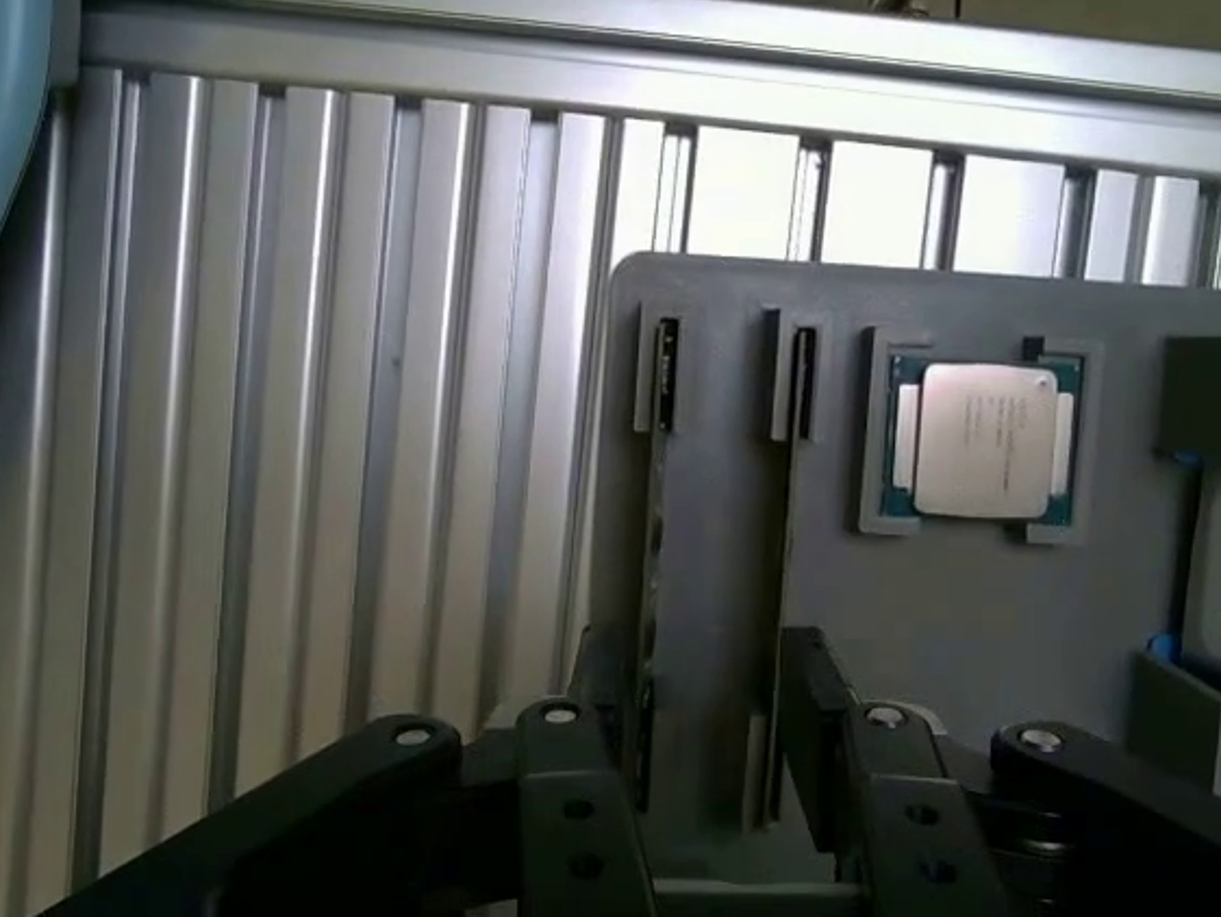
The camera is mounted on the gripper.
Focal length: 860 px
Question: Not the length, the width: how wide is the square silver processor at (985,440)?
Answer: 3.9 cm

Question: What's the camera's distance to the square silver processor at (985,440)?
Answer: 23.4 cm

